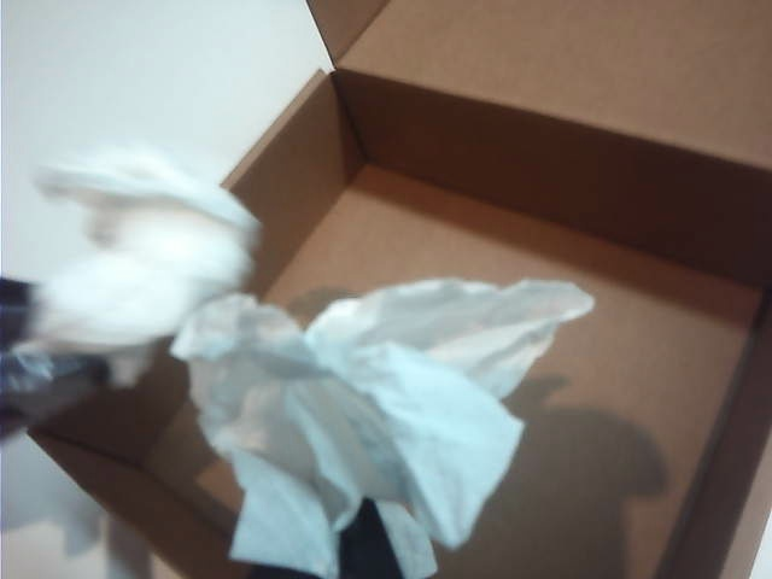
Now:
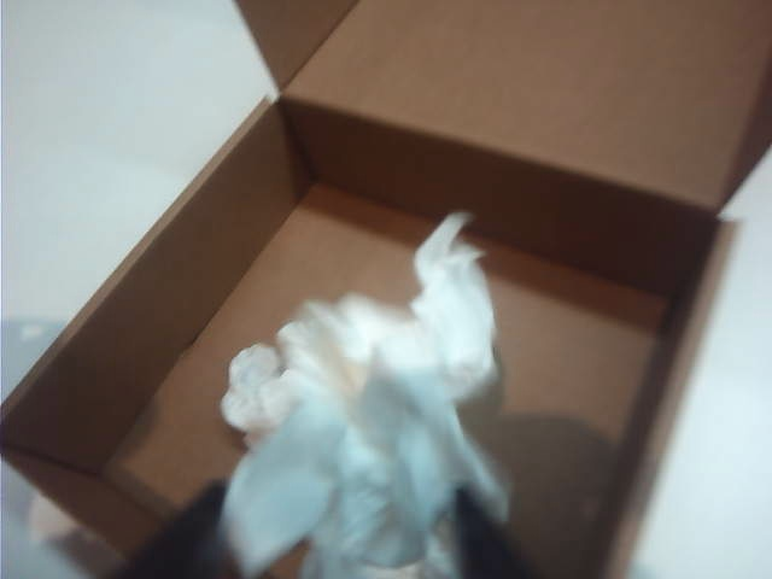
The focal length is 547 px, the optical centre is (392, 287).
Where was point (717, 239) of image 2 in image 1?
out of view
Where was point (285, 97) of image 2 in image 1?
[341, 67]
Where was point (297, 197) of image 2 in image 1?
[348, 178]
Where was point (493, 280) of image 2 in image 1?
[562, 267]
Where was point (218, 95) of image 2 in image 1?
[267, 75]
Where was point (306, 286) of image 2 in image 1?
[357, 270]
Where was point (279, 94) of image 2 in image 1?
[334, 65]
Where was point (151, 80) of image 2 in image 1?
[199, 60]
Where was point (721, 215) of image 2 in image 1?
out of view
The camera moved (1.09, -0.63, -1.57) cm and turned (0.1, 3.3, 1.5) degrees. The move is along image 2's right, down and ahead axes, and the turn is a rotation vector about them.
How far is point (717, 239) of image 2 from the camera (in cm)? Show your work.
In image 1: out of view, so can't triangulate
Depth ≈ 17.7 cm
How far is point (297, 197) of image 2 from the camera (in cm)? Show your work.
In image 1: (348, 178)
Lens distortion: small
Corrected for the turn = (348, 178) rotated by (-0.1, -3.3, -1.5) degrees = (313, 180)
Shift in y = 180 - 197 = -17 px
Pixels from centre = 180 - 287 = -107 px
Depth = (focal length * move down - pixels from centre * move ahead) / shift = (547 * (-0.63) - (-107) * (-1.57)) / (-17) = (-344.61 - 167.99) / (-17) = -512.6 / (-17) = 30.2 cm
